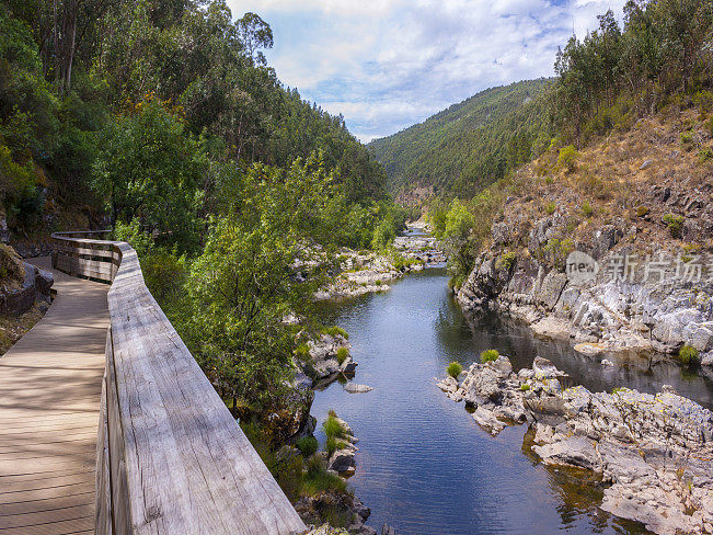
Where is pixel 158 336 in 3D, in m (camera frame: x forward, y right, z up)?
(3.22, -1.45, -0.50)

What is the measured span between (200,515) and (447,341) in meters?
32.6

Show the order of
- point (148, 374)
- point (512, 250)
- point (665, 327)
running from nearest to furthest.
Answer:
point (148, 374), point (665, 327), point (512, 250)

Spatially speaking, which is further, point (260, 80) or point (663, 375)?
point (260, 80)

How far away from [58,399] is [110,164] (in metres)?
18.4

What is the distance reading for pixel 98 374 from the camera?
6.02 m

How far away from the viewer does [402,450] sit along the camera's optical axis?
18546 millimetres

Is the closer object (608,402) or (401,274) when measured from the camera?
(608,402)

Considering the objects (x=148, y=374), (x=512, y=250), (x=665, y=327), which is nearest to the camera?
(x=148, y=374)

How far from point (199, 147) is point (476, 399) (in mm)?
21921

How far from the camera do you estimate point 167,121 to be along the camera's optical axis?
71.8ft

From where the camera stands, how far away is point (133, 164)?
20.9 meters

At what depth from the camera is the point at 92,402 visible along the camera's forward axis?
16.6 ft

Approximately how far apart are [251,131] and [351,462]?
39.4 m

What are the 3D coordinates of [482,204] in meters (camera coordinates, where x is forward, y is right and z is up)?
(52.92, 15.65, 7.78)

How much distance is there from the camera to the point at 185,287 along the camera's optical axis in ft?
46.0

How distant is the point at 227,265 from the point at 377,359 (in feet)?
56.5

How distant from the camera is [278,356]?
14.3 meters

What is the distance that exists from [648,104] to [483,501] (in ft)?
161

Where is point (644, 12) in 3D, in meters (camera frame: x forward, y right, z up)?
(50.18, 34.32, 30.29)

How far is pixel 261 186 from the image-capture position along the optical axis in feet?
64.0

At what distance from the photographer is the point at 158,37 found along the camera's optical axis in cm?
3646
